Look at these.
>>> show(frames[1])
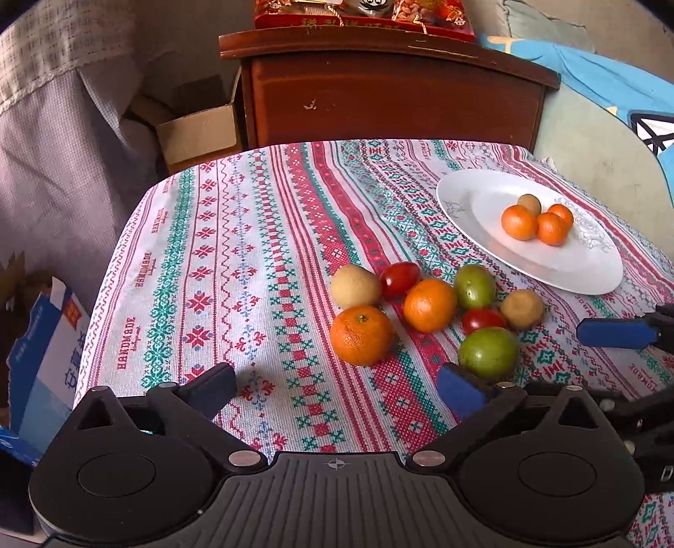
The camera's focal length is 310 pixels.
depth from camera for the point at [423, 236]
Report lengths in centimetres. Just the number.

24

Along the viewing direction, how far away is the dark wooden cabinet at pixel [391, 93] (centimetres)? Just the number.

32

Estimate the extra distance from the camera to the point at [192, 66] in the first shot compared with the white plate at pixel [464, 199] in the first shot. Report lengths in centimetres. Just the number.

25

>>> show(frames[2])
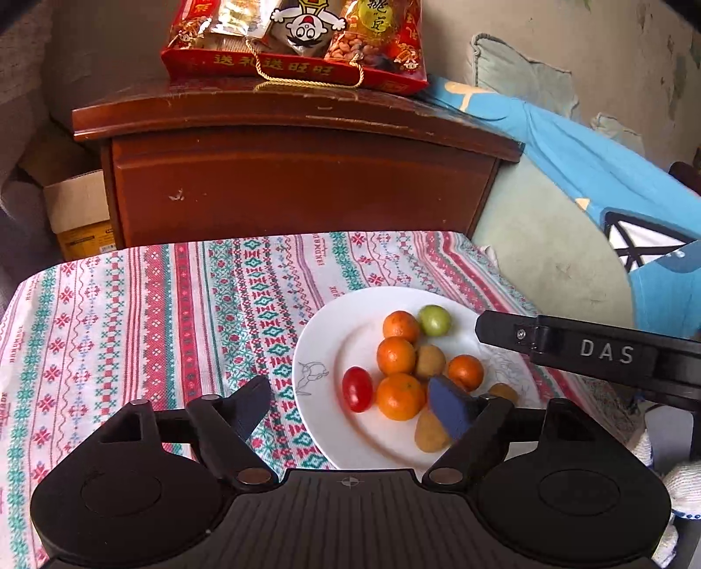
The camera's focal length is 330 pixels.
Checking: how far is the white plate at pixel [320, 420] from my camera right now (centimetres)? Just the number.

19

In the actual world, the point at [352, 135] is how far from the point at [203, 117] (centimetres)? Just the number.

14

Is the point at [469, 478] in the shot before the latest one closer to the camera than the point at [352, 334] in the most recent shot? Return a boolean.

True

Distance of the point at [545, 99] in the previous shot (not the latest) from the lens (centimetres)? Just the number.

37

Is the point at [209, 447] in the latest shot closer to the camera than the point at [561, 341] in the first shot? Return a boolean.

True

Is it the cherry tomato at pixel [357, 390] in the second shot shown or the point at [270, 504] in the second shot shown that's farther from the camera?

cherry tomato at pixel [357, 390] in the second shot shown

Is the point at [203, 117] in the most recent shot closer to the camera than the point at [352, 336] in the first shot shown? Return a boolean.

False

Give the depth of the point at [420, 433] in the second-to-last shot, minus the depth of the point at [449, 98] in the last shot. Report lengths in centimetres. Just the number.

-32

